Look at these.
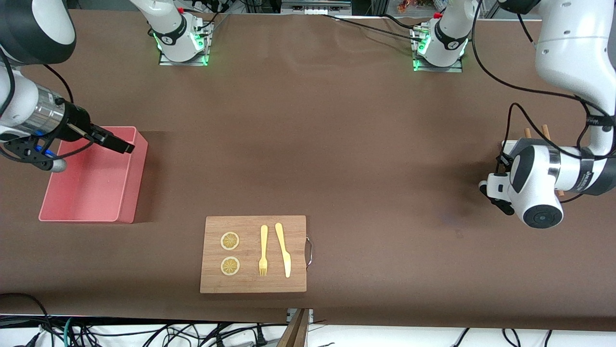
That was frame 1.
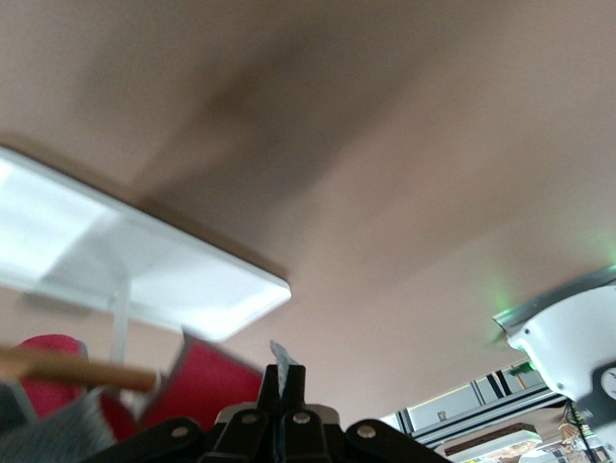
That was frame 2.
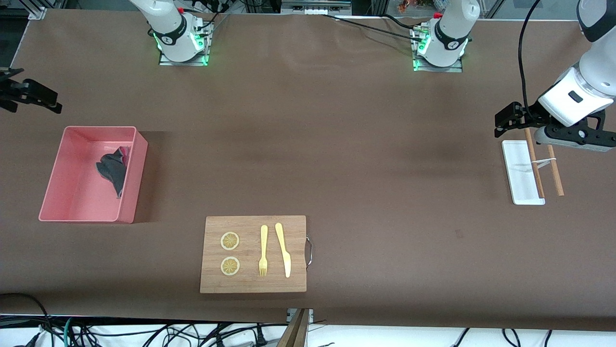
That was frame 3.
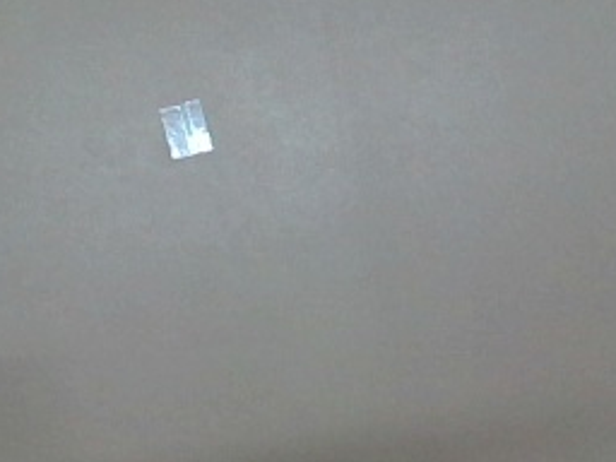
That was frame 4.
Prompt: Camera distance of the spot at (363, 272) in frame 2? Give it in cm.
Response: 36.8

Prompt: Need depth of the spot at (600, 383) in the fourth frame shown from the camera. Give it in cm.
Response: 55.5

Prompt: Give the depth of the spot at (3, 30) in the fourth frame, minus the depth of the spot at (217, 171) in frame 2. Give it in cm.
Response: 31.3

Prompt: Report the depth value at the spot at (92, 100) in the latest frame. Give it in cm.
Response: 55.6

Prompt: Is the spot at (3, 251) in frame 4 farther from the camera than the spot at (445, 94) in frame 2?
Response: Yes.

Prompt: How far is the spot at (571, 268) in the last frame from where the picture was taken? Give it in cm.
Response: 55.8

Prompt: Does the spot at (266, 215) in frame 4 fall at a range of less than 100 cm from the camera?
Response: Yes.

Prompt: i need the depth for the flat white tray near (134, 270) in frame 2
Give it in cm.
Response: 29.4

